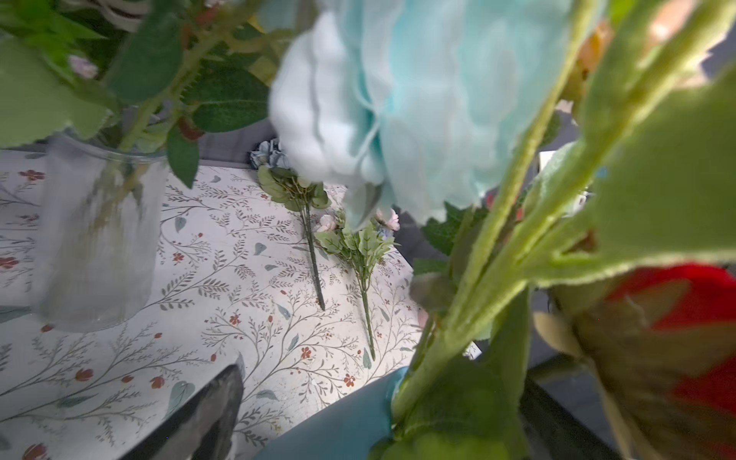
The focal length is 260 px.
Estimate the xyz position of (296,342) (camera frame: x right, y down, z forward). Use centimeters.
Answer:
(-10.4, 15.2, 37.3)

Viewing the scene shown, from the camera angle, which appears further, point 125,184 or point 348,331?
point 348,331

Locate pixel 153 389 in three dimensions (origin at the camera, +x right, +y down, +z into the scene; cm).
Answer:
(-21.1, 14.6, 25.3)

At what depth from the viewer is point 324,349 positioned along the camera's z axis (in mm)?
391

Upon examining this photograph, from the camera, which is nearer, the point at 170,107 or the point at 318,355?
the point at 170,107

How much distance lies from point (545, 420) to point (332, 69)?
9.5cm

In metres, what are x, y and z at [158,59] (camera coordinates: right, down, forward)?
(-0.088, -0.067, 0.108)

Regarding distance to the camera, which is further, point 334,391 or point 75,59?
point 334,391

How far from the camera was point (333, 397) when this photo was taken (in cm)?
35.0

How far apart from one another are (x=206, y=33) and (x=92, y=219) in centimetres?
19.2

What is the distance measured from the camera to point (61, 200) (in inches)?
7.68

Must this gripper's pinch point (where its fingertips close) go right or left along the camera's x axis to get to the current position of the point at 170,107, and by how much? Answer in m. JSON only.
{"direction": "left", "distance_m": 0.108}

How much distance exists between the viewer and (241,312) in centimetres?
35.3

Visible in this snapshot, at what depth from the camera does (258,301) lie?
1.243 feet

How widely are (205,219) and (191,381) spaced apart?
23.5cm

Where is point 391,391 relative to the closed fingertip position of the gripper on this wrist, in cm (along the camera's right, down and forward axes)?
(1.4, 3.4, 5.1)

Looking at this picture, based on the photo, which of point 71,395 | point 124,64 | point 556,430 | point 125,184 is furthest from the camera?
point 71,395

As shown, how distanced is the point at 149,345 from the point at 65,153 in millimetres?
195

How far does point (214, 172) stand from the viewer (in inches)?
19.89

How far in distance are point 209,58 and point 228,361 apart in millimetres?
301

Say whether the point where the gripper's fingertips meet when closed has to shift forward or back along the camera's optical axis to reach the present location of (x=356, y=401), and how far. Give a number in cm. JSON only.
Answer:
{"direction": "forward", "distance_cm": 6.9}

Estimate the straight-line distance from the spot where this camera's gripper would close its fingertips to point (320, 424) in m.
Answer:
0.120

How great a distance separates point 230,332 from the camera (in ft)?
1.079

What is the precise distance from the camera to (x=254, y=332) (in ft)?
1.138

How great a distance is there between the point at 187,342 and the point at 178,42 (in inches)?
11.65

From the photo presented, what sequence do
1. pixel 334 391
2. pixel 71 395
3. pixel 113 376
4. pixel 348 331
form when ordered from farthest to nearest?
pixel 348 331 > pixel 334 391 > pixel 113 376 > pixel 71 395

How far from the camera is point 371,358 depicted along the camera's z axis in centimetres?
43.0
